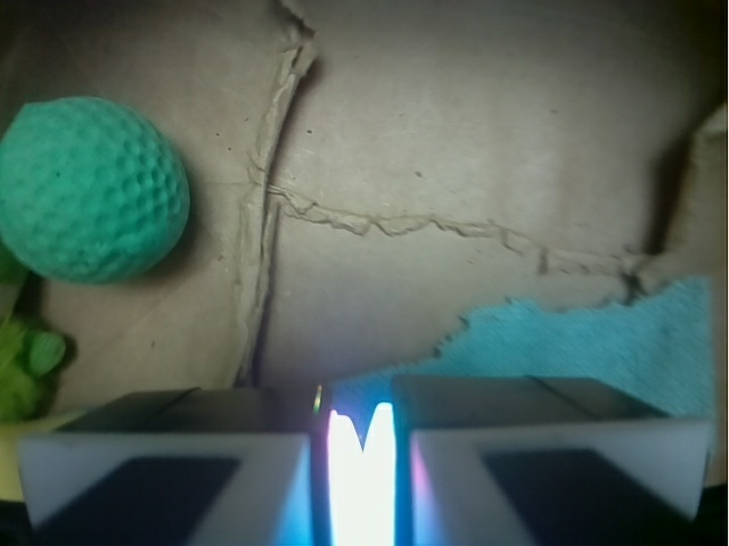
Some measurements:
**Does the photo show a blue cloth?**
yes

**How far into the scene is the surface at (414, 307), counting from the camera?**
about 116 mm

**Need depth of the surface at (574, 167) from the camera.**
about 112 mm

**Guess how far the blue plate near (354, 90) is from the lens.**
no blue plate visible

